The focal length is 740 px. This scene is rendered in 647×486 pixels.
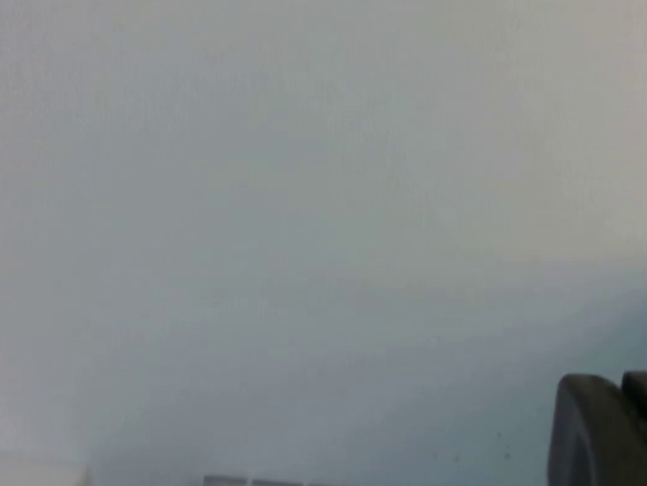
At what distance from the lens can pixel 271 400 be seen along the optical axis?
26.33 inches

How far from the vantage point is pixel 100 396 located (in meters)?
0.67

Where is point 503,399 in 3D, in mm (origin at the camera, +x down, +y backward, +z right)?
(139, -663, 160)

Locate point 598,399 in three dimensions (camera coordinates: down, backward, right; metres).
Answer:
(0.021, -0.100, 0.037)

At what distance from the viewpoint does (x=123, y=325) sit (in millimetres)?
642

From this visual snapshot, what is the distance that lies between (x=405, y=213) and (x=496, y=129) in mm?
96

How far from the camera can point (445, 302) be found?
627 mm

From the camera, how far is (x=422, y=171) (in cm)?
58.6

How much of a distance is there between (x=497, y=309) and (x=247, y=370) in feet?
0.73

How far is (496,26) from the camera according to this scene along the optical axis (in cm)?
54.6

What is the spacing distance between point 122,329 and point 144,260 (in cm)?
6.9

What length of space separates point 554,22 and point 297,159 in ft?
0.71

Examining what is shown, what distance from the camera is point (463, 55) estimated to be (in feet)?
1.82

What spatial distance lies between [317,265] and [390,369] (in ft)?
0.39

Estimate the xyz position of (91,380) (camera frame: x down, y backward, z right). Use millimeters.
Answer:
(122, -663, -206)

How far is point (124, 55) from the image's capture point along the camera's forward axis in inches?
22.09

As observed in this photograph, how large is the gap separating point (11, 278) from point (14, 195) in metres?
0.07

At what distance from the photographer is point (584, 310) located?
627 millimetres
